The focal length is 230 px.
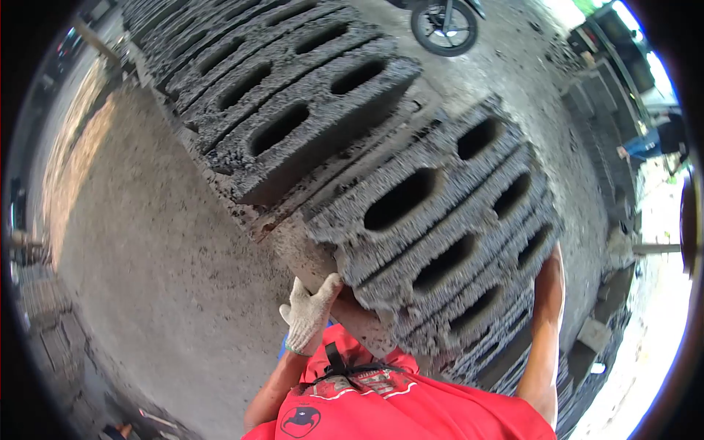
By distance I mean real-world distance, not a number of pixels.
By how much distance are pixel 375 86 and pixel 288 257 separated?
0.27m

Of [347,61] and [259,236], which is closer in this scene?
[347,61]

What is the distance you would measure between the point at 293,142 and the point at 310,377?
45.3 centimetres

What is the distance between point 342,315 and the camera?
1.168 ft

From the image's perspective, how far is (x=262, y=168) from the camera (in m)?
0.22

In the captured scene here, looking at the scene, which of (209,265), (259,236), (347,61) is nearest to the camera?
(347,61)

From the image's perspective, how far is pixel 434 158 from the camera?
20.5 cm

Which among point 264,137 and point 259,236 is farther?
point 259,236

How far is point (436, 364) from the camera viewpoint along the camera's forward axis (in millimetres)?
215

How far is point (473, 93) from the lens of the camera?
1.21 m

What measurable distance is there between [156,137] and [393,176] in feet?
6.77

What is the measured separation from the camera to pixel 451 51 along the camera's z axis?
116.1 centimetres

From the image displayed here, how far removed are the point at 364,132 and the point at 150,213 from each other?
1.74 m

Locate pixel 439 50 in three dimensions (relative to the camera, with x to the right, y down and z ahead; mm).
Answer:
(601, -1214, 1143)

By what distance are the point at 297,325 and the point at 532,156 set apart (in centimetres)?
40.8

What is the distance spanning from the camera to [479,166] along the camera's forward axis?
0.686 ft

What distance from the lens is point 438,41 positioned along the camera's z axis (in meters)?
1.11

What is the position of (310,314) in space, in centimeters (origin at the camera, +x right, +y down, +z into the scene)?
(-6.3, 13.2, 31.1)

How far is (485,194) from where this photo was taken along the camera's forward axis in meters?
0.21

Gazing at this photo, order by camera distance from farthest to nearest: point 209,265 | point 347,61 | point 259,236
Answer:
point 209,265
point 259,236
point 347,61

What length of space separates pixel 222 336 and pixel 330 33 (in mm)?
1696

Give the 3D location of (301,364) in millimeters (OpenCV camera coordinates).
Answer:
(-84, 224, 304)
